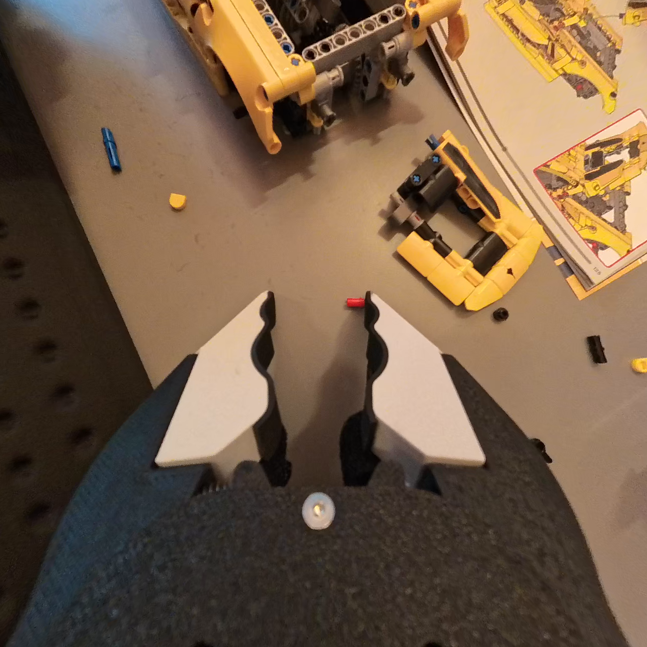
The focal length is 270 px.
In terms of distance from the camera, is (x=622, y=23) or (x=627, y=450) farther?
(x=622, y=23)

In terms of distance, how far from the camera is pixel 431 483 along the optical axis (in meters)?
0.061

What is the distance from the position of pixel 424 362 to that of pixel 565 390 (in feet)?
0.426

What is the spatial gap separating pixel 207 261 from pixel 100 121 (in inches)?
4.14

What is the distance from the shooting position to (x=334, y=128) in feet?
0.549

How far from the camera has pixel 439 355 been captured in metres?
0.092

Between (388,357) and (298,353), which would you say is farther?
(298,353)

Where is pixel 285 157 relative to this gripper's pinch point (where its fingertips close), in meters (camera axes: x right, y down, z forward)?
(-0.022, -0.085, 0.011)

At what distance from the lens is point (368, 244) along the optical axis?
0.528 feet

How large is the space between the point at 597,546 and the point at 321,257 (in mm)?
221

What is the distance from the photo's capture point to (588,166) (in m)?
0.173

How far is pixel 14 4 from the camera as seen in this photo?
0.534 feet

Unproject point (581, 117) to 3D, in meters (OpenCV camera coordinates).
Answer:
(0.167, -0.134, 0.176)

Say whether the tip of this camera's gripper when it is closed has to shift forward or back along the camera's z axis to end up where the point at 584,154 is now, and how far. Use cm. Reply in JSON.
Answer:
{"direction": "forward", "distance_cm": 2.2}

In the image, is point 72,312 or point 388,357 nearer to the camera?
point 388,357

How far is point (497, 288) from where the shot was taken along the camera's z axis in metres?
0.155

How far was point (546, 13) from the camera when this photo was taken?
17.6cm

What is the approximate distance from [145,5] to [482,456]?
29.1cm

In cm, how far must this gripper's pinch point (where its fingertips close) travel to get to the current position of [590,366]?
16.3

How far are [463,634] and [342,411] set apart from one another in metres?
0.113

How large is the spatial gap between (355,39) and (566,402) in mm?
218

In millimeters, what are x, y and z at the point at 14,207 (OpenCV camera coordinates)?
(-150, -57, 132)

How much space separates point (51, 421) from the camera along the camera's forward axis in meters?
0.120

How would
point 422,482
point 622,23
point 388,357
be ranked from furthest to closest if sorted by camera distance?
point 622,23
point 388,357
point 422,482

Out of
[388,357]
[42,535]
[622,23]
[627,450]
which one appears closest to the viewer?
[388,357]

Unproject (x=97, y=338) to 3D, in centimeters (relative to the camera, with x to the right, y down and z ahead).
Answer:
(-11.0, 0.7, 13.2)

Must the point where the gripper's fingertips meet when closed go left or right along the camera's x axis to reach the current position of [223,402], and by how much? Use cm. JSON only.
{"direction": "left", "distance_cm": 2.7}
